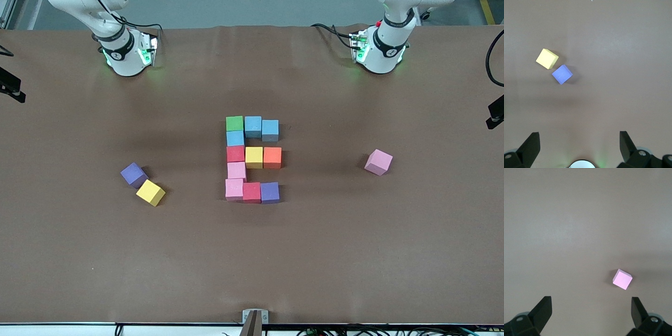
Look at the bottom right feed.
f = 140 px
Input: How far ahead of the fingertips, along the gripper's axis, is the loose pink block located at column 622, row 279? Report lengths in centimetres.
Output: 40.9 centimetres.
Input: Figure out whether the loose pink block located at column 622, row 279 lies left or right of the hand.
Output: Right.
